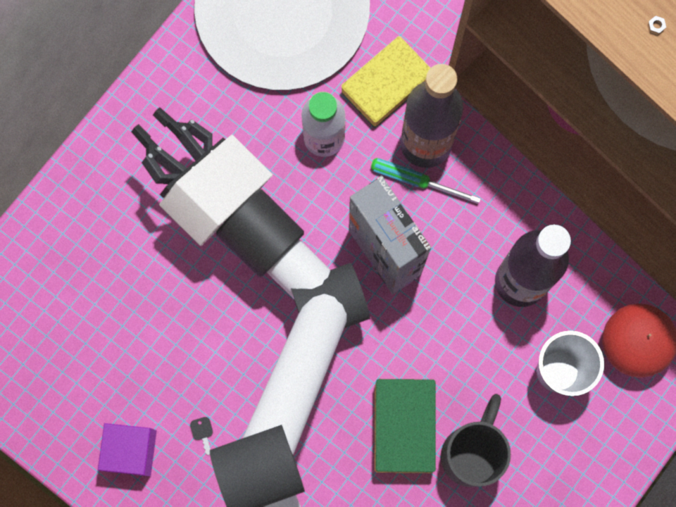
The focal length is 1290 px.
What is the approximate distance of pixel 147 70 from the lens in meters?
1.506

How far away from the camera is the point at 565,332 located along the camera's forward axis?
1.360m

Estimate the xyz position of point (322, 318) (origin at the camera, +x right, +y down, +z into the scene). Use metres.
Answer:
(-0.016, 0.067, 1.320)

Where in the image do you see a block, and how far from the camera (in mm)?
(127, 449), 1373 mm

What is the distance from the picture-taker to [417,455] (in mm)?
1381

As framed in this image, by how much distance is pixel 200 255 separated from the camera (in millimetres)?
1464

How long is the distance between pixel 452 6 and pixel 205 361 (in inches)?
19.98

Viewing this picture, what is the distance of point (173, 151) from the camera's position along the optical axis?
4.880 ft

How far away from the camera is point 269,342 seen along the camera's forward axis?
1.445 meters

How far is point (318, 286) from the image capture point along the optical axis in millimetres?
1357

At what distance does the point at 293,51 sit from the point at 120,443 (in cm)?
49.3

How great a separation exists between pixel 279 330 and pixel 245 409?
96mm

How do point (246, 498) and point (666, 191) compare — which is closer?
point (246, 498)

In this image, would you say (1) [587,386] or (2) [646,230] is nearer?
(1) [587,386]

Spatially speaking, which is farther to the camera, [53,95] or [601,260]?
[53,95]

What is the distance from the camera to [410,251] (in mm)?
1293

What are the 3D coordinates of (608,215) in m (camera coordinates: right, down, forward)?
(0.307, -0.044, 1.463)

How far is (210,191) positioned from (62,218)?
228 mm

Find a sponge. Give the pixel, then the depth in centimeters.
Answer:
(405, 425), 138.7 centimeters
